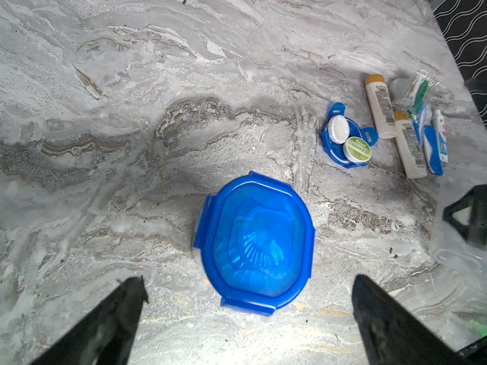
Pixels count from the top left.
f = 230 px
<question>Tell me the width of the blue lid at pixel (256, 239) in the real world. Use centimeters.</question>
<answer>9 cm</answer>
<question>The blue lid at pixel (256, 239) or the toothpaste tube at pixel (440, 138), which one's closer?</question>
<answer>The blue lid</answer>
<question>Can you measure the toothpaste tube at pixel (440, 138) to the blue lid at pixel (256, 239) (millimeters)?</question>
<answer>515 mm</answer>
